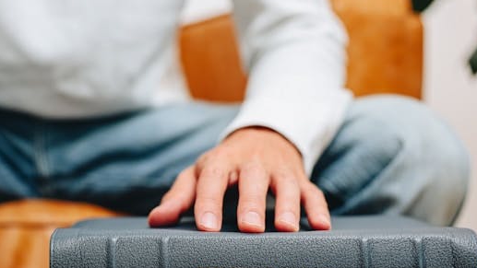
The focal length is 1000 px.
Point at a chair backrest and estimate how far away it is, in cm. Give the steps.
Position in the image: (365, 50)
Edge pixels: (181, 61), (421, 35)
Span in the image = sqrt((421 - 181)**2 + (61 - 35)**2) = 241 px
True span ~ 29.8 cm
Depth = focal length * true span / span in the image = 1000 * 29.8 / 241 = 123.7 cm
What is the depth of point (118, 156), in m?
0.953
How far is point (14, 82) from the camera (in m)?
0.922
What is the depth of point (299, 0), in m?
0.957
